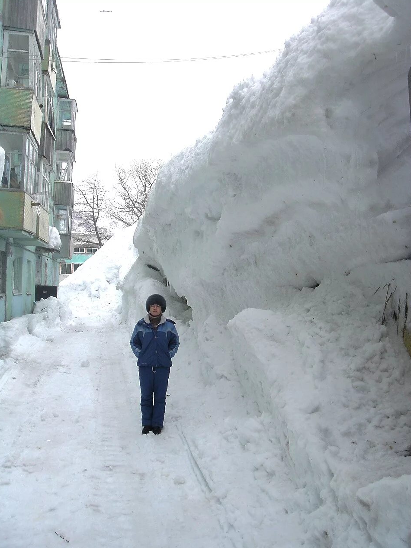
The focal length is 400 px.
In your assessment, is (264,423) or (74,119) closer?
(264,423)

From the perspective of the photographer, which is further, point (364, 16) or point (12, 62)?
point (12, 62)

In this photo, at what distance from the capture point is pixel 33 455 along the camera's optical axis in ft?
12.4

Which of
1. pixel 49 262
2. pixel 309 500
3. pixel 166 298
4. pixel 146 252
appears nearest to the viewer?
pixel 309 500

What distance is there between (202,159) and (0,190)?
618 cm

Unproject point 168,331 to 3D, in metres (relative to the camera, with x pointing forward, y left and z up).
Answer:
(4.63, 0.42, -0.66)

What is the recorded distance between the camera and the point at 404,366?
336 centimetres

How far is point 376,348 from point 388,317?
0.38 m

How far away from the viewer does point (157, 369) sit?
451 cm

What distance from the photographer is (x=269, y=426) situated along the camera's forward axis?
11.9 ft

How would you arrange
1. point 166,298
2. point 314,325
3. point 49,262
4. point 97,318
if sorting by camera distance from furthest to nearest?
point 49,262 → point 97,318 → point 166,298 → point 314,325

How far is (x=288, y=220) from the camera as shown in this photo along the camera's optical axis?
4.86m

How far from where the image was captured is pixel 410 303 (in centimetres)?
347

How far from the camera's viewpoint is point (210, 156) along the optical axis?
5.20 m

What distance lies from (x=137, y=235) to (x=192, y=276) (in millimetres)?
5354

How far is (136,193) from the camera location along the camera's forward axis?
127 feet

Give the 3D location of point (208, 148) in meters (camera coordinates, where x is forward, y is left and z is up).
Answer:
(5.55, -0.04, 1.73)

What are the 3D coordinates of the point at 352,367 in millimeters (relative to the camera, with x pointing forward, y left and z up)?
(3466, -1262, -799)

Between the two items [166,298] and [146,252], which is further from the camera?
[146,252]

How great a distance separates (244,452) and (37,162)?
12089mm

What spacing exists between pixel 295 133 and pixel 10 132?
361 inches

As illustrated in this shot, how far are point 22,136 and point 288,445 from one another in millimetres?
10416

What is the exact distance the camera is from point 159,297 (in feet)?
15.6
